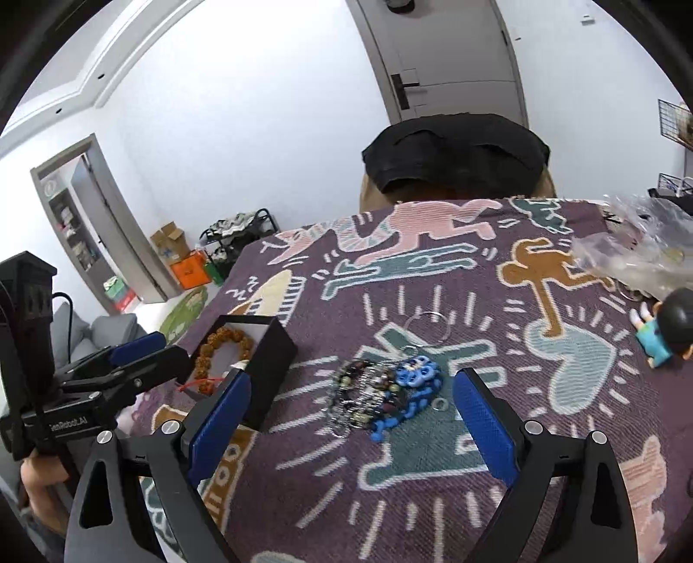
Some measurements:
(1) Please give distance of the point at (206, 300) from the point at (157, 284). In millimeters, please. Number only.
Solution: 931
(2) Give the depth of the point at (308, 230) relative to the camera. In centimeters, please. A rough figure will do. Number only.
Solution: 54
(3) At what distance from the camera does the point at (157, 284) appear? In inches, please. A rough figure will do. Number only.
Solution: 93
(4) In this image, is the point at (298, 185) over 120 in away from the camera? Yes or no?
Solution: No
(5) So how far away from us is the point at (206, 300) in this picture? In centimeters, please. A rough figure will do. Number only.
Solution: 209
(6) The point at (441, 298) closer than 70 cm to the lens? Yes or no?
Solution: Yes
